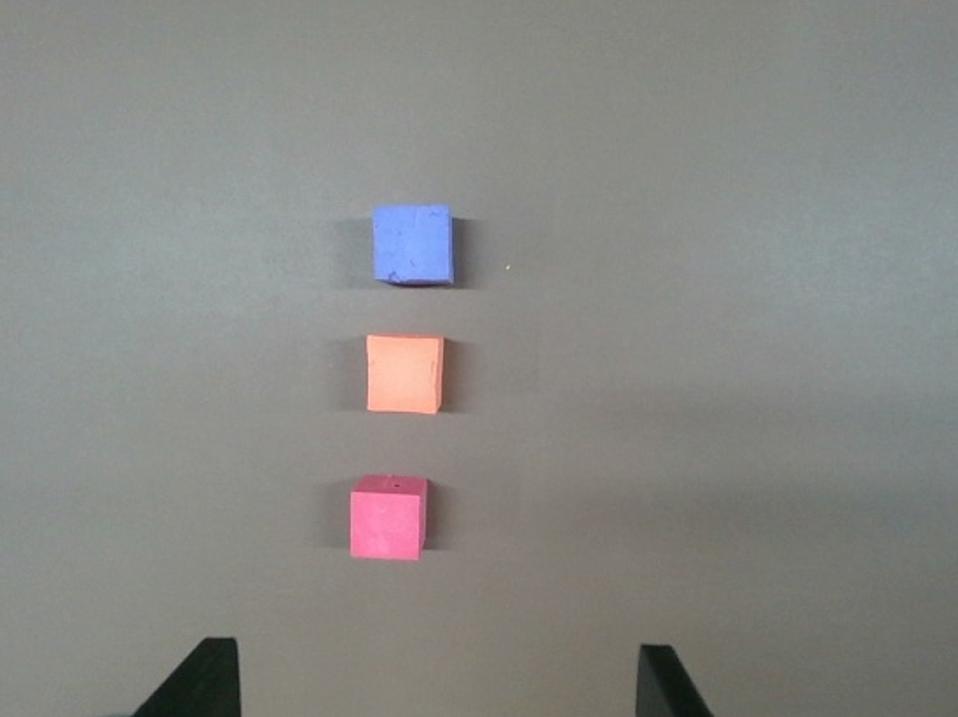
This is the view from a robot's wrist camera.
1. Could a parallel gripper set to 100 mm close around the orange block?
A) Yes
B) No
A)
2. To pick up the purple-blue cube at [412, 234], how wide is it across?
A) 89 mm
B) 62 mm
B)
